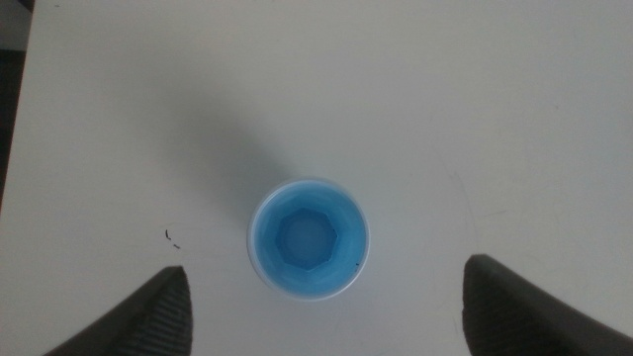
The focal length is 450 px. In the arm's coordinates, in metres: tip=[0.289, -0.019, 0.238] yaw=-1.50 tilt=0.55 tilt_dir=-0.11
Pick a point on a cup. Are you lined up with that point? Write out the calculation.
Cup: at (308, 238)
Spot straight below the gripper: (295, 272)
Error right in the picture ~ 0.011 m
Error up in the picture ~ 0.024 m
Picture right, in the arm's axes = (cos(yaw), sin(yaw)) = (cos(-1.50), sin(-1.50)) = (0.071, -0.997)
Picture up, in the arm's axes = (-sin(yaw), cos(yaw)) = (0.997, 0.071)
Move = error right * picture right + error up * picture up = 0.011 * (0.071, -0.997) + 0.024 * (0.997, 0.071) = (0.025, -0.009) m
New position = tip + move = (0.289, -0.019) + (0.025, -0.009) = (0.314, -0.028) m
Distance to move = sqrt(0.025**2 + (-0.009)**2) = 0.027 m
Lined up (within 0.02 m)? 0.027 >= 0.02, so no
